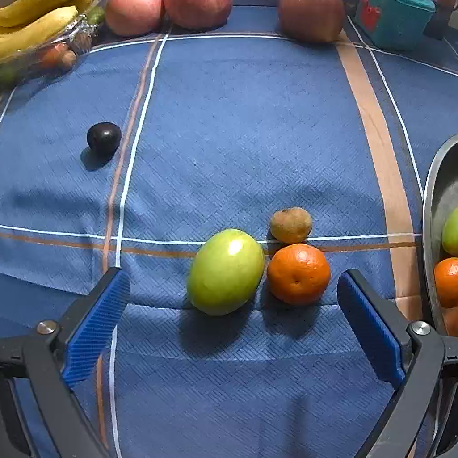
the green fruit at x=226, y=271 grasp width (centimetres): 3.8
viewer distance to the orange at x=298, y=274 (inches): 5.5
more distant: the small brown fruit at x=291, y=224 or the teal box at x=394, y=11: teal box
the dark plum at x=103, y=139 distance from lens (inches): 7.7
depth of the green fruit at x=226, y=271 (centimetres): 13.7
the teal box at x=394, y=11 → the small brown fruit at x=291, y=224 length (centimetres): 27.8
